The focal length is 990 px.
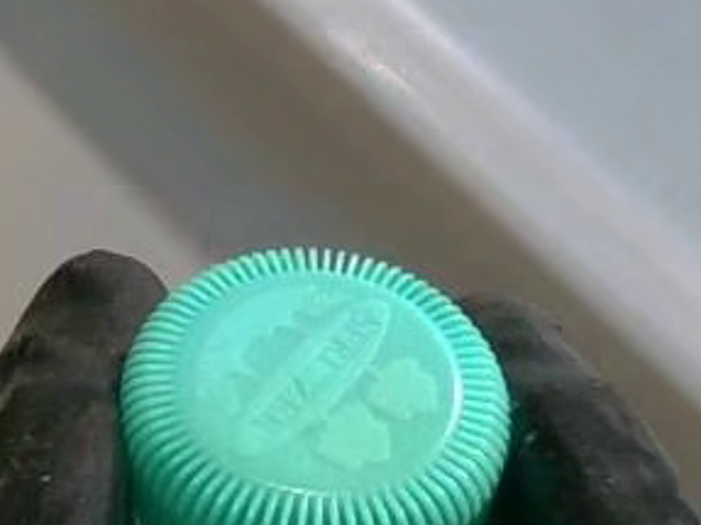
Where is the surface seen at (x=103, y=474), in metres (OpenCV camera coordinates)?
(-0.017, 0.014, 0.065)

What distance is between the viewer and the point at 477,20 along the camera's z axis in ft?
0.762

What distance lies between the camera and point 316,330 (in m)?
0.078

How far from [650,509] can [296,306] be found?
3.0 cm

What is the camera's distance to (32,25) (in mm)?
314

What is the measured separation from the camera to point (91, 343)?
0.077 metres

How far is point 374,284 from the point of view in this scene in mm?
81

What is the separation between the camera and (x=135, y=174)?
1.019ft

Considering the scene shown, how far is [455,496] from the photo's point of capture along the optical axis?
0.234 feet

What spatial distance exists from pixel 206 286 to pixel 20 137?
0.270 meters

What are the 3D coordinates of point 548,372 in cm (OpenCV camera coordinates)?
(1.5, 0.9, 8.0)

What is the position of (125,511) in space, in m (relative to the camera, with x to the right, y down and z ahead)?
(-0.016, 0.018, 0.069)

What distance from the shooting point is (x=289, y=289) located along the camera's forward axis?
0.081m

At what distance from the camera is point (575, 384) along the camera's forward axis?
0.257ft
